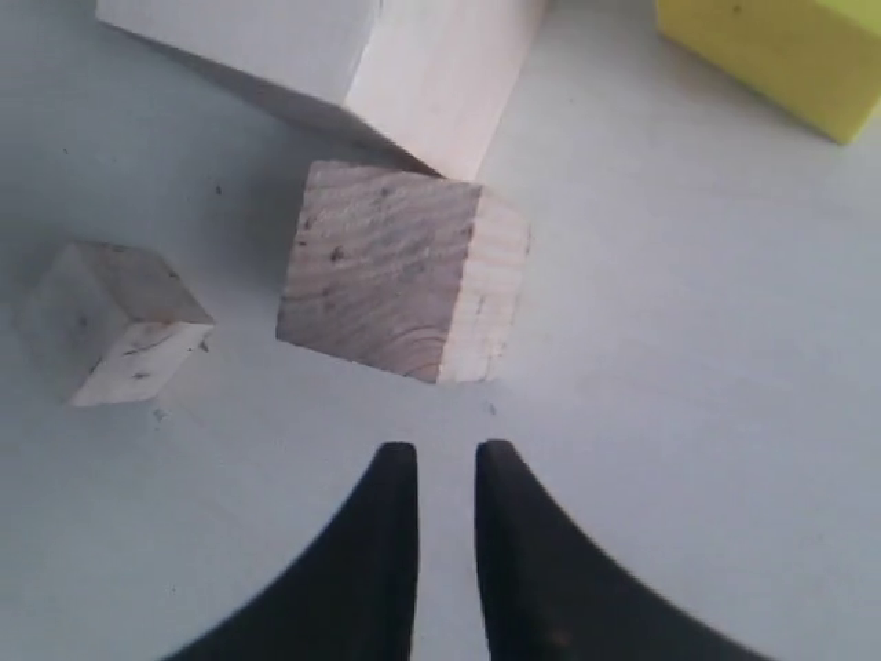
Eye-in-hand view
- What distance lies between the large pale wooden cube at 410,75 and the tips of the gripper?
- The gap is 94 millimeters.
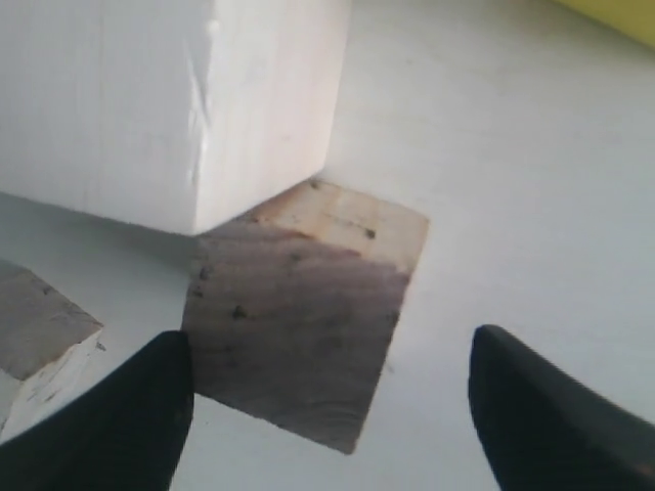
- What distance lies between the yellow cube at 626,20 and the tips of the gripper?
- The gap is 104 millimeters.
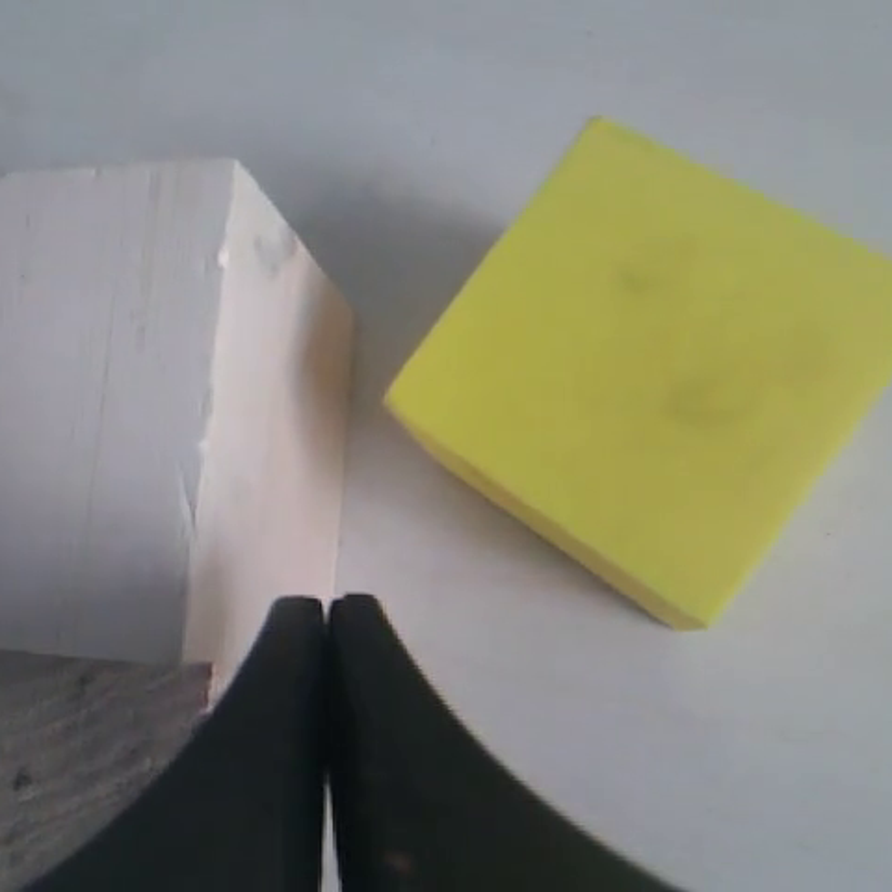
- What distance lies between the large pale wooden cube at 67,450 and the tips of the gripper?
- The gap is 54 millimeters.
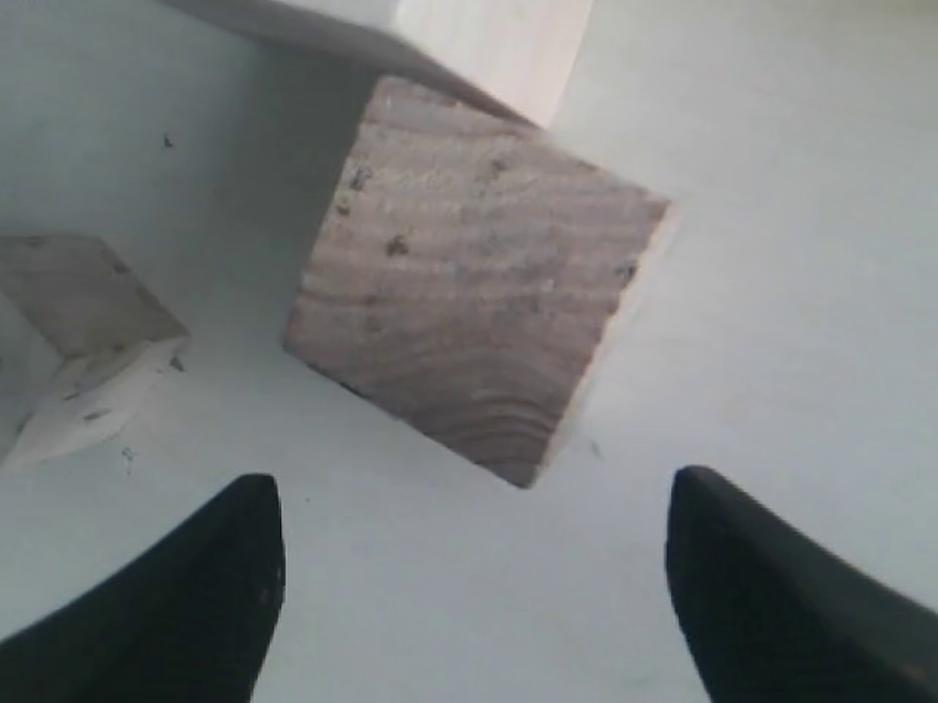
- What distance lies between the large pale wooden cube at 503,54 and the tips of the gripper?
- The gap is 75 millimeters.
